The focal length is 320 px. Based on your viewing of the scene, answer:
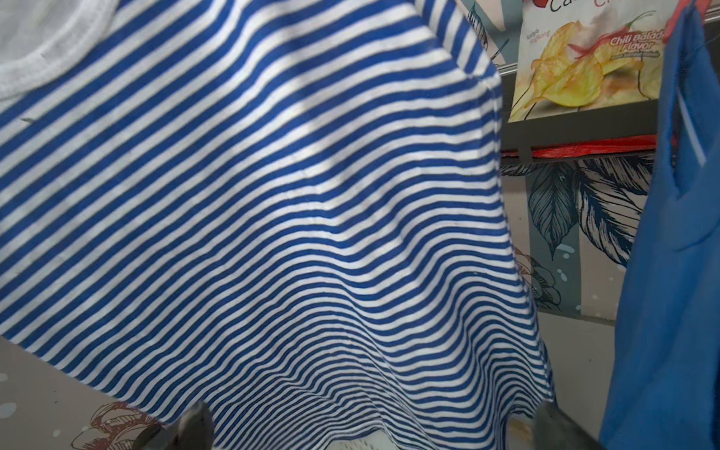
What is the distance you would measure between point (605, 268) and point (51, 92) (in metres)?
0.72

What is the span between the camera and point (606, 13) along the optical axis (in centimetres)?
34.2

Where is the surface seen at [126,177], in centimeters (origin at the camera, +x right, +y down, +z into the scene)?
(-11.5, -2.2, 16.2)

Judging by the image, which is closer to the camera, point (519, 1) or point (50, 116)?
point (50, 116)

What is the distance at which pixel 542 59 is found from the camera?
1.333ft

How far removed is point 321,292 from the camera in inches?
8.38

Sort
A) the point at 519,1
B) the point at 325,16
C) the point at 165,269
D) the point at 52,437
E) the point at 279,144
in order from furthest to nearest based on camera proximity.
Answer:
the point at 52,437 → the point at 519,1 → the point at 165,269 → the point at 279,144 → the point at 325,16

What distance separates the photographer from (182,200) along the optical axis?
0.573 ft

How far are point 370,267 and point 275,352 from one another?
0.385 ft

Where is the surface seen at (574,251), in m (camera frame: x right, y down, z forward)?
(0.401, 0.047, 0.585)

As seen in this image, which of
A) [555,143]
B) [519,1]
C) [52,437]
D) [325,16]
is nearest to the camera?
[325,16]

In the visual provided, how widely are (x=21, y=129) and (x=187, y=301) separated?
0.362 feet

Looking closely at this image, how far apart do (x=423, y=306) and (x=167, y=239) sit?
0.496 ft

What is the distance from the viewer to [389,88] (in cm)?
14.6

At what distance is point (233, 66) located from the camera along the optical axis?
14.1 cm

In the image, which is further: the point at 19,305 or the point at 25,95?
the point at 19,305

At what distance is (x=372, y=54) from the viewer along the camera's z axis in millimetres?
140

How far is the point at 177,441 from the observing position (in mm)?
78

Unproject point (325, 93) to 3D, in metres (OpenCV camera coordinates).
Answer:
(-0.015, -0.054, 0.144)

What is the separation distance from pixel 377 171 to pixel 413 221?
3.3 cm

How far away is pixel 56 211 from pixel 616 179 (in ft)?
2.17

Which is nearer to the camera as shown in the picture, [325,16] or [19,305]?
[325,16]

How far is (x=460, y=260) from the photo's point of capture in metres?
0.19
